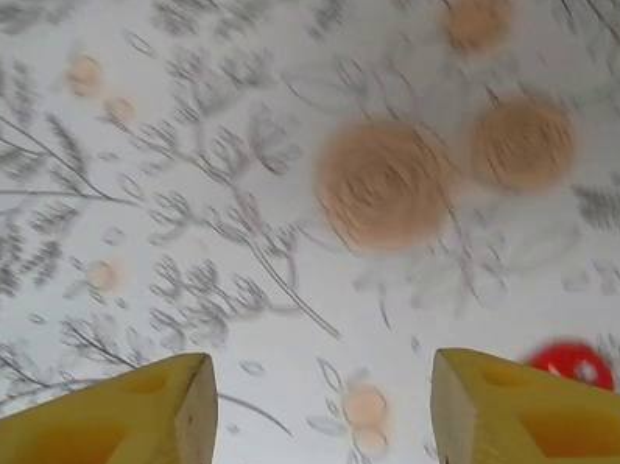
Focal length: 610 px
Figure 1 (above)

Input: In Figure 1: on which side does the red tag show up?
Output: Right
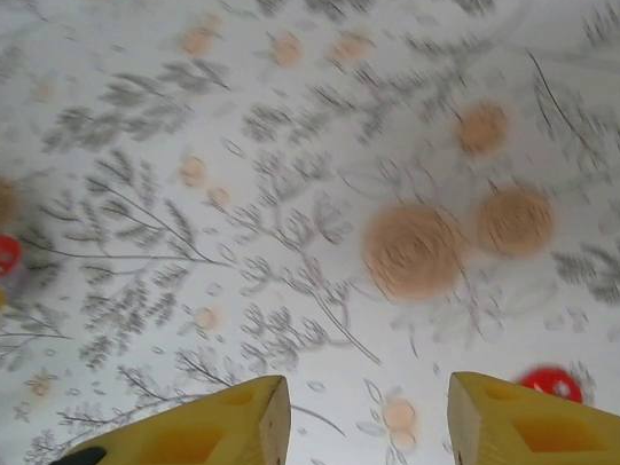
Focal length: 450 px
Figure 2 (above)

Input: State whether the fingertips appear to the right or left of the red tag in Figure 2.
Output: Left
